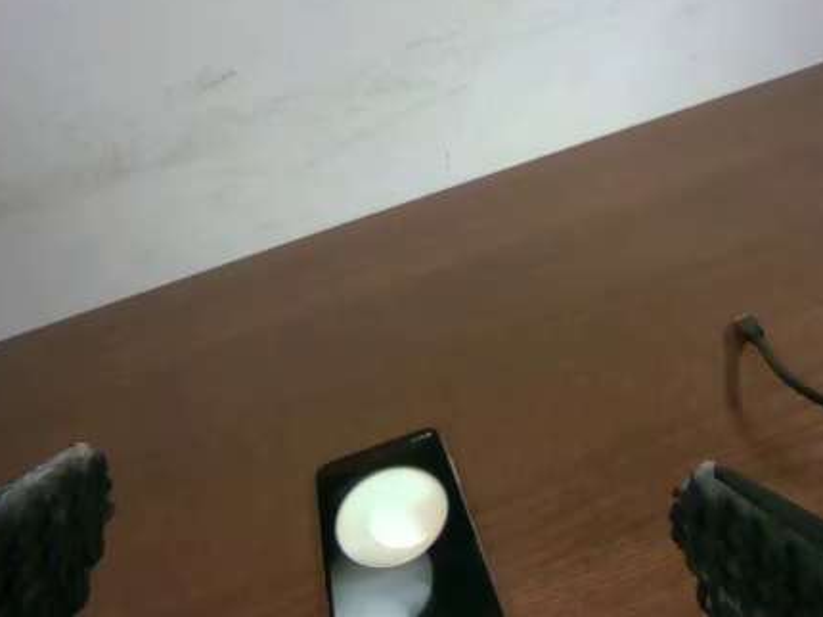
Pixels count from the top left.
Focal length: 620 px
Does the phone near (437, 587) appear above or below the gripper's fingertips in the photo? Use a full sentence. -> In the photo, the phone near (437, 587) is below the gripper's fingertips.
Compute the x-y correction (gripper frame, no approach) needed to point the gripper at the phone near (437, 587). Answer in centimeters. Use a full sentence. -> The sideways and vertical offset from the gripper's axis to the phone near (437, 587) is 1.4 centimeters to the right and 16.6 centimeters down.
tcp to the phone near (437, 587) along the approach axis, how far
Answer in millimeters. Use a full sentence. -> Only counting the approach direction, the phone near (437, 587) is forward of the fingertip plane by 109 millimeters.
